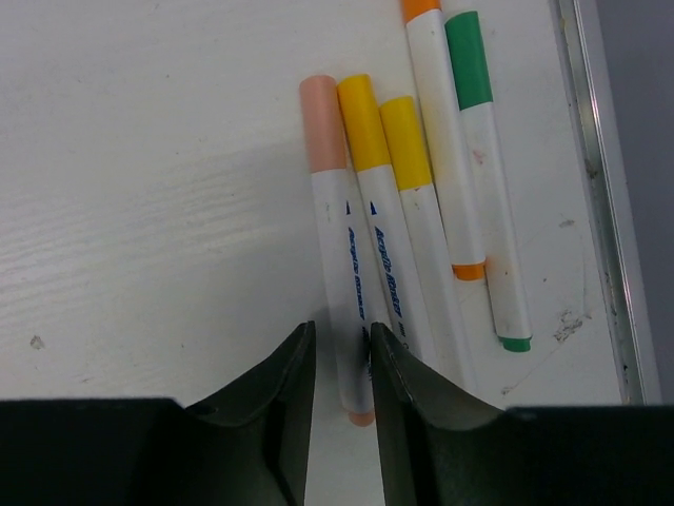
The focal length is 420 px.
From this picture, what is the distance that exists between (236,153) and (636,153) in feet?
0.537

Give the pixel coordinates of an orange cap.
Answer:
[422, 10]

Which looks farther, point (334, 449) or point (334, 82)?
point (334, 449)

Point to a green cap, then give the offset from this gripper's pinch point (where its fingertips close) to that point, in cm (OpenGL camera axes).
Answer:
(468, 58), offset (4.2, 8.5, 1.2)

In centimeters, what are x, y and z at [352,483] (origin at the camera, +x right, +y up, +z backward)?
(0.3, -8.9, -16.5)

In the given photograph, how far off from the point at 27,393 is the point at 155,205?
0.079 metres

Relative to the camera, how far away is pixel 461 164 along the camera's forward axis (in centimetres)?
14.4

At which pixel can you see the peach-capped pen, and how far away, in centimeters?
[345,264], 14.3 centimeters

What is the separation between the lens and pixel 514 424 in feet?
0.108

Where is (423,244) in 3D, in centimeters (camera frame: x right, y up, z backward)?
(2.8, 0.6, -15.1)

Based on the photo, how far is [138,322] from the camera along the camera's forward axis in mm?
143

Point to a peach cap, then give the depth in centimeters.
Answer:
(321,121), 13.5 centimeters

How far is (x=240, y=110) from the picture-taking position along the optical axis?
13.9cm

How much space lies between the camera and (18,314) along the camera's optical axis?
137 millimetres

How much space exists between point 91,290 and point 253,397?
9.4 cm

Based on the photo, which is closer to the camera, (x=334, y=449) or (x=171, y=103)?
(x=171, y=103)

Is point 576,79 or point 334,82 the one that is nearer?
point 334,82

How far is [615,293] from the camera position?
0.182 m

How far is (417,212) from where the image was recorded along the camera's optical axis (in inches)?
5.81

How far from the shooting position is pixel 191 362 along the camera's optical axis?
0.486 feet

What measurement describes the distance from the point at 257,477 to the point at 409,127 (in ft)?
0.379
